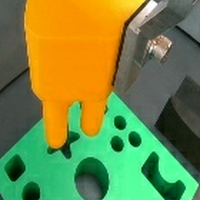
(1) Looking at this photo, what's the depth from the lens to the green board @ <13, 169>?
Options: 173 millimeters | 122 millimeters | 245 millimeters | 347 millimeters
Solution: 347 millimeters
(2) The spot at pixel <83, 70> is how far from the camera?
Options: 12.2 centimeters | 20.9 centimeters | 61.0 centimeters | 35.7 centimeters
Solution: 12.2 centimeters
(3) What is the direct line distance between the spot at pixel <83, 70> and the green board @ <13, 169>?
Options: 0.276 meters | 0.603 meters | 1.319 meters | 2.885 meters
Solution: 0.276 meters
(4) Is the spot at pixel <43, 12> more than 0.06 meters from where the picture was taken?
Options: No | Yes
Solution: Yes
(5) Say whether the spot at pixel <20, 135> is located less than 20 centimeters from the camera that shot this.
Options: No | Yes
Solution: No
